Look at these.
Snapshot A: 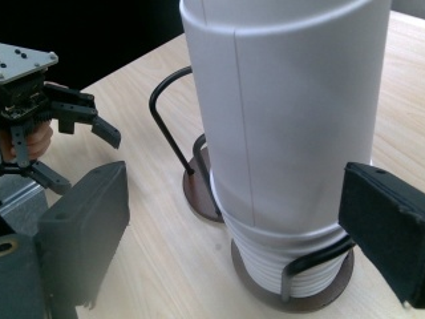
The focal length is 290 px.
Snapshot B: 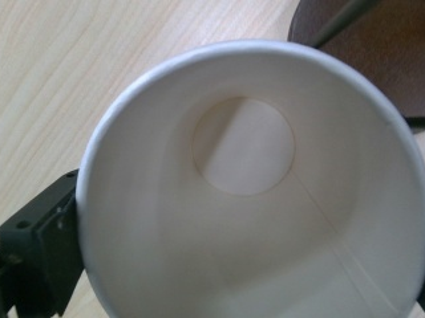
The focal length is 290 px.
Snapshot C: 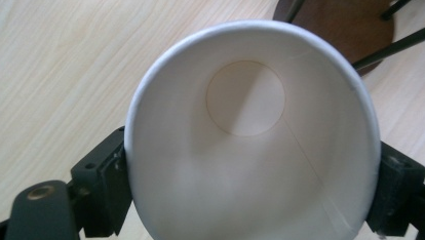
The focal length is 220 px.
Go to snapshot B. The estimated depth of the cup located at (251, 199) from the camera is seven inches.
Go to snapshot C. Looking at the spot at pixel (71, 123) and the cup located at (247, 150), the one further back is the spot at pixel (71, 123).
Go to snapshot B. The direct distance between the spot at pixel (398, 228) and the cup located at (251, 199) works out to four inches.
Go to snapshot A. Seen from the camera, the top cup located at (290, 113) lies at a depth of four inches.
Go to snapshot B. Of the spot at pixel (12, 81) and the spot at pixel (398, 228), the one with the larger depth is the spot at pixel (12, 81).
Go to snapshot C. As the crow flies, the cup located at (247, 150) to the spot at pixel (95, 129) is six inches.
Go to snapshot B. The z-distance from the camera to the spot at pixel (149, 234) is four inches.
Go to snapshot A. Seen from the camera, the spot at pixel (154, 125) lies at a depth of seventeen inches.
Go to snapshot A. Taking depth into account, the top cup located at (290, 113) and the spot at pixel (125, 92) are seventeen inches apart.
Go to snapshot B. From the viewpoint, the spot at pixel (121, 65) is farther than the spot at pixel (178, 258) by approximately three inches.
